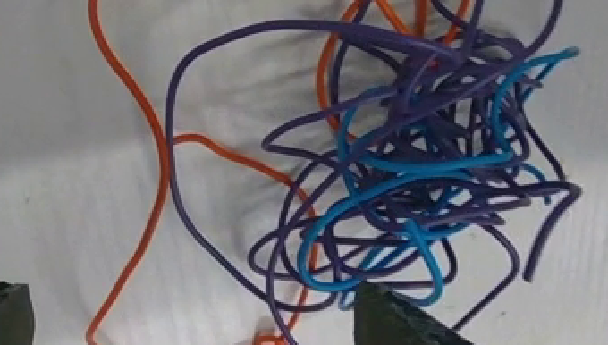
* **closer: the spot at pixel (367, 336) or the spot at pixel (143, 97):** the spot at pixel (367, 336)
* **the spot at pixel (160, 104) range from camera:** 18cm
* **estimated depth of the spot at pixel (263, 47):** 19cm
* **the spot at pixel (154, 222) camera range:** 20cm
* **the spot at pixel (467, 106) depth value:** 21cm
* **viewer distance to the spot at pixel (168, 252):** 20cm
